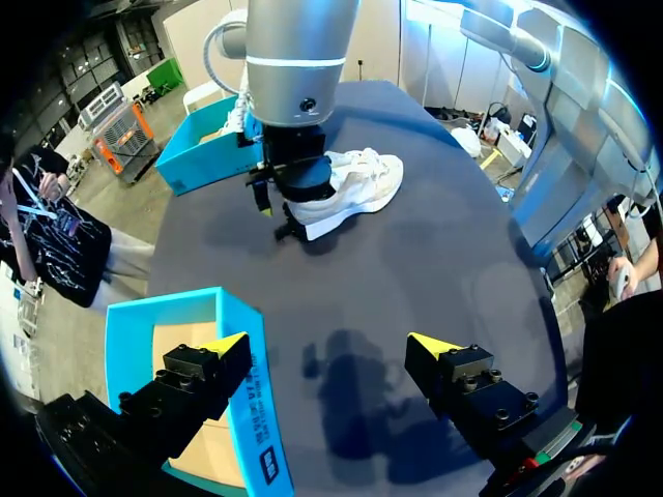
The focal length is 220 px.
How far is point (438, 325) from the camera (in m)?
0.335
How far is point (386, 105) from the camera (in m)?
0.713
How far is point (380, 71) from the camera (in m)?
1.592
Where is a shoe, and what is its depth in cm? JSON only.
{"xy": [357, 181], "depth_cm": 37.7}
